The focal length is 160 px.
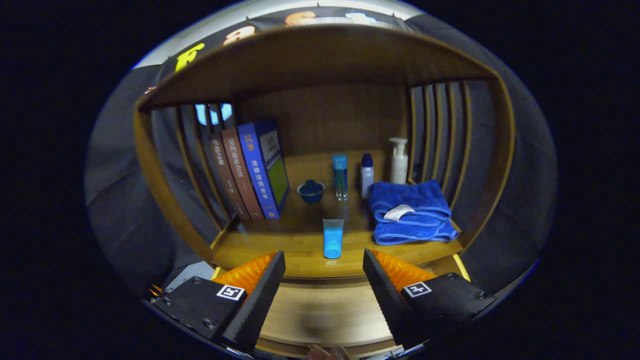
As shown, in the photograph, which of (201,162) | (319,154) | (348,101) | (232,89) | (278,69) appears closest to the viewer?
(278,69)

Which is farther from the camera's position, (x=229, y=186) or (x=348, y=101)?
(x=348, y=101)

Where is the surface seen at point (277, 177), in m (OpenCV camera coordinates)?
(-0.123, -0.027, 0.420)

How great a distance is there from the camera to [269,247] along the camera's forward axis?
30.7 centimetres

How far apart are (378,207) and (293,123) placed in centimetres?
35.1

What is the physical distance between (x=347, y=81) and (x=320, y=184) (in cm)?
33.9

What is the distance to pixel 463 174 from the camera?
0.233 metres

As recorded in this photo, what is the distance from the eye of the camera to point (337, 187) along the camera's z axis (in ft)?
1.448

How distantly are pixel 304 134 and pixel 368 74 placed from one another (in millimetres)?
268

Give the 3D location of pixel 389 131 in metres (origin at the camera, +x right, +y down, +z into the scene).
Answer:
(0.199, -0.192, 0.445)

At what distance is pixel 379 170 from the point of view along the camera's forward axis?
51.1 cm

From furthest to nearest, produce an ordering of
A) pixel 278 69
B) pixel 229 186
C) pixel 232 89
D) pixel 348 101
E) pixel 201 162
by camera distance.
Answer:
pixel 348 101 > pixel 229 186 > pixel 201 162 > pixel 232 89 > pixel 278 69

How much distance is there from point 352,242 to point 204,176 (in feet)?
1.179

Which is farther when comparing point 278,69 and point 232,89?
point 232,89

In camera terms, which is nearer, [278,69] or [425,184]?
[278,69]

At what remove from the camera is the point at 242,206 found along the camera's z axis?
0.379 meters

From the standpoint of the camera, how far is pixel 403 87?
0.366m

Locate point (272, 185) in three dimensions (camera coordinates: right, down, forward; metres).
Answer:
(-0.122, -0.004, 0.376)

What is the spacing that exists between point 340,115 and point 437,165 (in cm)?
30.6

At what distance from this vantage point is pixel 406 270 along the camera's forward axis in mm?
89

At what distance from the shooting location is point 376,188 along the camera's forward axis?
1.123 feet

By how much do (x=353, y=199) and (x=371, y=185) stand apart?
77 millimetres

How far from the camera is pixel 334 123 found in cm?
44.0
